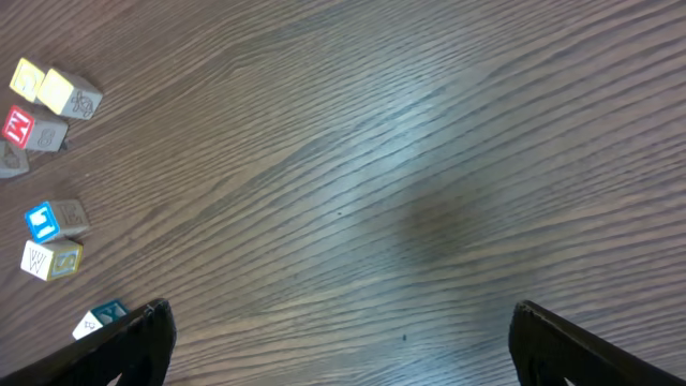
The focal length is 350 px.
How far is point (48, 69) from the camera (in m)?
0.303
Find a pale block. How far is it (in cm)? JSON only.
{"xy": [34, 129], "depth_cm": 30.7}
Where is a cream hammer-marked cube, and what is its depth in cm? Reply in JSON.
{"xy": [50, 261], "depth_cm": 30.9}
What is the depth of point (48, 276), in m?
0.312
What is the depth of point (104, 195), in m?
0.328
